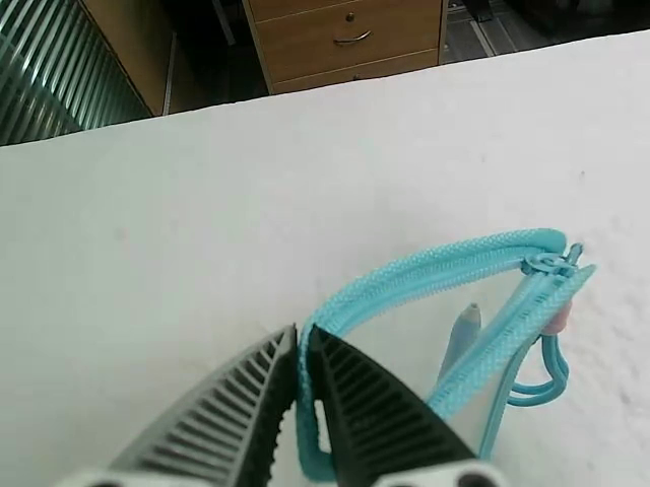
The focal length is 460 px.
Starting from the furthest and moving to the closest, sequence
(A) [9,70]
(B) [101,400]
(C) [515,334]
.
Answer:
(A) [9,70] > (B) [101,400] > (C) [515,334]

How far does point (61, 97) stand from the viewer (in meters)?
0.877

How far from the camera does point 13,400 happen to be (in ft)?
1.089

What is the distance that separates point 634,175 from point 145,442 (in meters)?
0.407

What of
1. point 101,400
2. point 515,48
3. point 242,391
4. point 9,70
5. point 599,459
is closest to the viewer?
point 242,391

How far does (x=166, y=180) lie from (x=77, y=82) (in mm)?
673

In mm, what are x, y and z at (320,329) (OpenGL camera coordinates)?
(-2, -24, -130)

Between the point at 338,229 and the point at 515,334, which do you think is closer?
the point at 515,334

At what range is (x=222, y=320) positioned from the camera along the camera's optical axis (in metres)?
0.345

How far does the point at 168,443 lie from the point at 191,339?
0.878 feet

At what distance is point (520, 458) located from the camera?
27.6 cm

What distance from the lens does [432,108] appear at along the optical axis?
42.7 centimetres

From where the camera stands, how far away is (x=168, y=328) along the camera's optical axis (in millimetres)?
347

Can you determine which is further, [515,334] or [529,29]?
[529,29]

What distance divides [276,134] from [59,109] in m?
0.651

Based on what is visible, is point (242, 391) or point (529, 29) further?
point (529, 29)

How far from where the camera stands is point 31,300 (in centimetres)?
37.4

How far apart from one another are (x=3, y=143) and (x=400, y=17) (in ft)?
3.061

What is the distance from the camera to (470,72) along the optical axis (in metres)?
0.443

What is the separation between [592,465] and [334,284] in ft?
0.646

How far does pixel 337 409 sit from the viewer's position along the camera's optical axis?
97 millimetres

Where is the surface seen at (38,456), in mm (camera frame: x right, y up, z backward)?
(-195, -144, -310)

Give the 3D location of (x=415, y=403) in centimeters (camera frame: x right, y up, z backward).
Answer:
(1.8, -3.3, -9.4)
